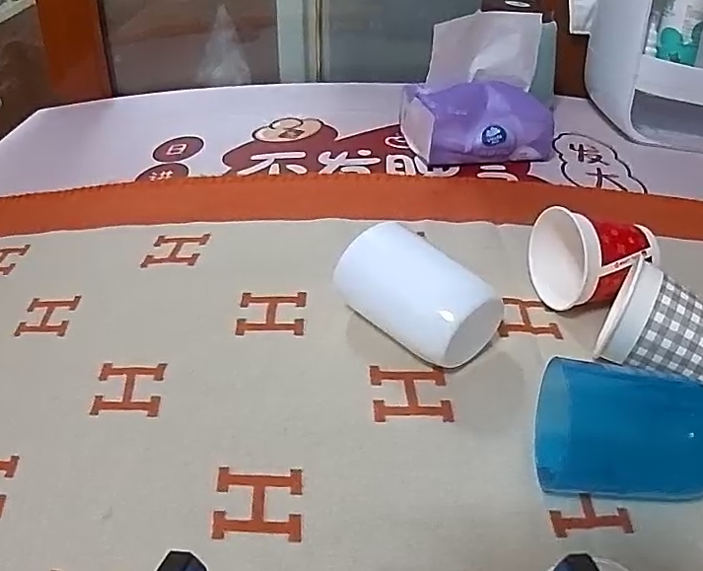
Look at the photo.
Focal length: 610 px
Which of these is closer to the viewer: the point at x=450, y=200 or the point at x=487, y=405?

The point at x=487, y=405.

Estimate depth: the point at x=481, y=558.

The point at x=481, y=558 sits about 10.7 inches away.

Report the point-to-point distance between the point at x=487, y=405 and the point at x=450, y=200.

approx 9.6 inches

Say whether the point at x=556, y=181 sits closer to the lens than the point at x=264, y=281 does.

No.

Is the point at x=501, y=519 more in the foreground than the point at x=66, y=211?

Yes.

